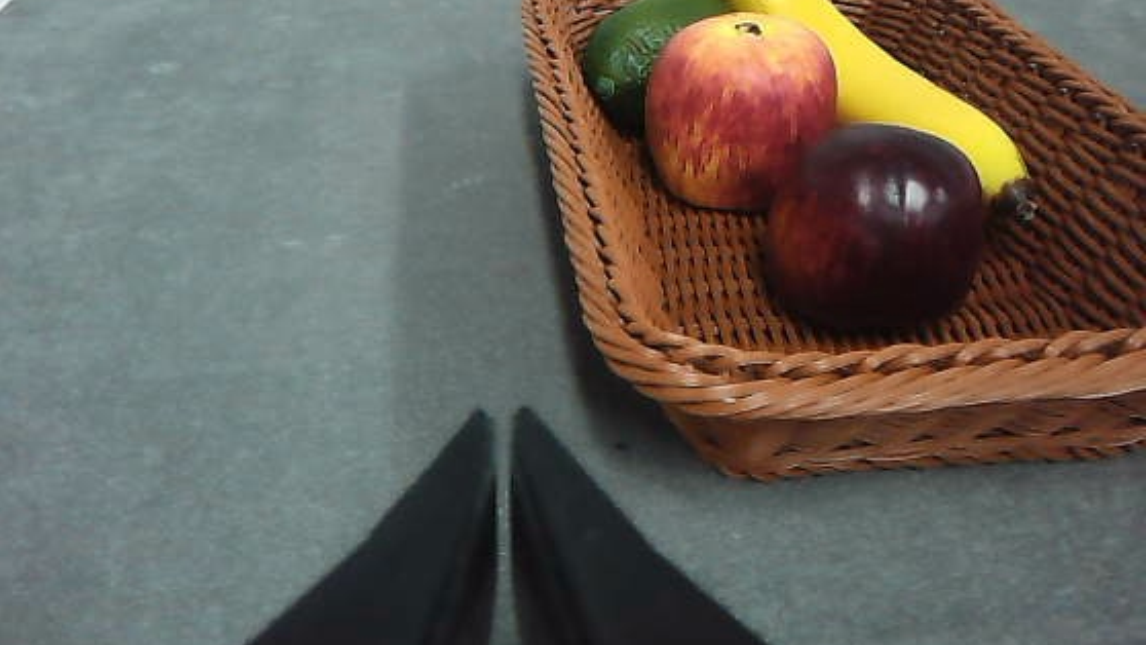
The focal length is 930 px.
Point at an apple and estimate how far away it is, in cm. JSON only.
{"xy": [742, 83], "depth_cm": 32.1}
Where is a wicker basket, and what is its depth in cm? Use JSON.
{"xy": [1034, 370], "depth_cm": 20.9}
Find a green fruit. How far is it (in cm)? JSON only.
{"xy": [627, 42], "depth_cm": 39.0}
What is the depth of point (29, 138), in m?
0.453
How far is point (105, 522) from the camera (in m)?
0.258
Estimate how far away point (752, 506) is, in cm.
25.5
